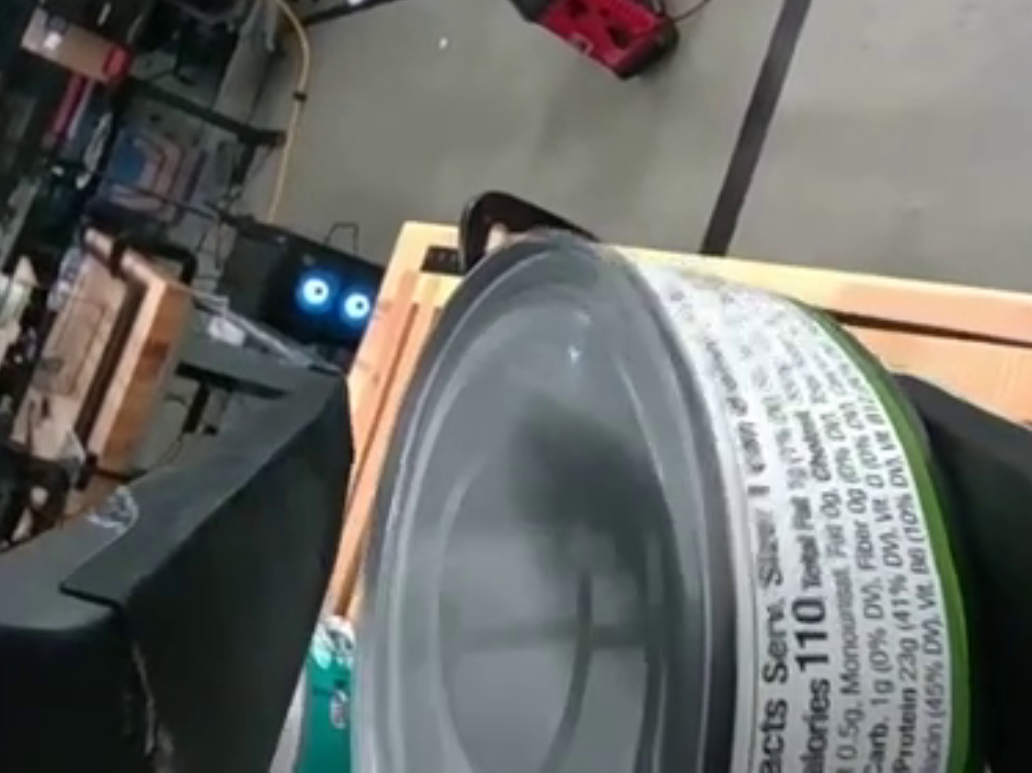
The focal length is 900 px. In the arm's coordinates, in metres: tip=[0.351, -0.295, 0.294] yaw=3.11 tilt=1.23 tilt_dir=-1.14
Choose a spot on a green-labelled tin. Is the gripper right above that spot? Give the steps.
Green-labelled tin: at (605, 525)
Spot straight below the gripper: (633, 427)
Error right in the image ≈ 0.006 m (measured in the arm's xy plane; from this camera angle, the point appears left of the landing spot)
Error up in the image ≈ -0.016 m
Image right, in the arm's axes = (cos(yaw), sin(yaw)) = (cos(3.11), sin(3.11)) = (-1.000, 0.032)
Image up, in the arm's axes = (-sin(yaw), cos(yaw)) = (-0.032, -1.000)
Move = error right · image right + error up · image up = 0.006 · (-1.000, 0.032) + (-0.016) · (-0.032, -1.000) = (-0.005, 0.016) m
Target = tip + move = (0.351, -0.295) + (-0.005, 0.016) = (0.346, -0.279) m
Distance to move = √((-0.005)² + 0.016²) = 0.017 m
Lined up (within 0.02 m)? 0.017 < 0.02, so yes
